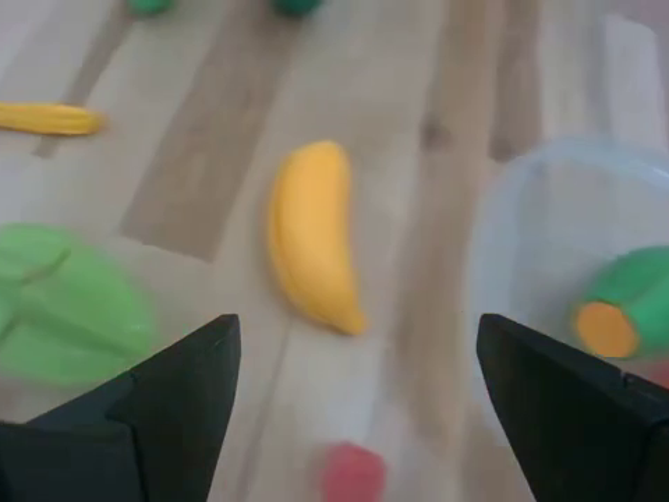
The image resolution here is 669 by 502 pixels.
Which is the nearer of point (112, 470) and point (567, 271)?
point (112, 470)

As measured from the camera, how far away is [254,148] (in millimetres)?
241

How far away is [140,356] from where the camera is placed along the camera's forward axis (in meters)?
0.165

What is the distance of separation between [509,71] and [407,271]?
17.6cm

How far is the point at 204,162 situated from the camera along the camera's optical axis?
0.231m

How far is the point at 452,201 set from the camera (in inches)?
10.15

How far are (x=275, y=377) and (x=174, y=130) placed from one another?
0.448 feet

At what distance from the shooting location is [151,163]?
22.4 centimetres

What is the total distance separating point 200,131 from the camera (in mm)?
238

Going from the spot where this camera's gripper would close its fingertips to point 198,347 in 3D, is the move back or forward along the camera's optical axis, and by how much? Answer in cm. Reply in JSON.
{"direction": "back", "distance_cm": 2.6}

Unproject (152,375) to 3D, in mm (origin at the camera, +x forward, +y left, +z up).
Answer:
(71, 29, -20)

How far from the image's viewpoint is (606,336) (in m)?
0.211

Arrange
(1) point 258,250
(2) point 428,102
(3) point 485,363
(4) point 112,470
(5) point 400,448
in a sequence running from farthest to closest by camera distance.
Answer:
(2) point 428,102 → (1) point 258,250 → (5) point 400,448 → (3) point 485,363 → (4) point 112,470

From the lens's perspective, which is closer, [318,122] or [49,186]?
[49,186]

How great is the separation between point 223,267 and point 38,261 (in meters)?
0.076

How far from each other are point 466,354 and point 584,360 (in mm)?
145

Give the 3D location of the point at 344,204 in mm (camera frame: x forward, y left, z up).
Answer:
(214, -5, 22)

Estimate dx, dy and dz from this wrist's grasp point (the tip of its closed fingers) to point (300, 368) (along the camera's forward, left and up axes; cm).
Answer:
(9.1, 2.2, -3.3)

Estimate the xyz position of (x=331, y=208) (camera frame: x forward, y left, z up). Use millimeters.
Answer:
(204, 2, 19)

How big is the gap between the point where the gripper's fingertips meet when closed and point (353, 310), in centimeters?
9.3

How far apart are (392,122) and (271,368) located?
0.160m

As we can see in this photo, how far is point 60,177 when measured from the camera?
0.210m

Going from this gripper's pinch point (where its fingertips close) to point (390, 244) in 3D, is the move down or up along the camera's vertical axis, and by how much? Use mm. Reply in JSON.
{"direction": "up", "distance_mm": 23}

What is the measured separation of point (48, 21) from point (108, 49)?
0.036 meters

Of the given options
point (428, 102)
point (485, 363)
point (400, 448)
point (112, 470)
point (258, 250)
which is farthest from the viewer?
point (428, 102)

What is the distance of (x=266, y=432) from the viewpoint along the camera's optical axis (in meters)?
0.187

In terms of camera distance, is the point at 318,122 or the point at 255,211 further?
the point at 318,122
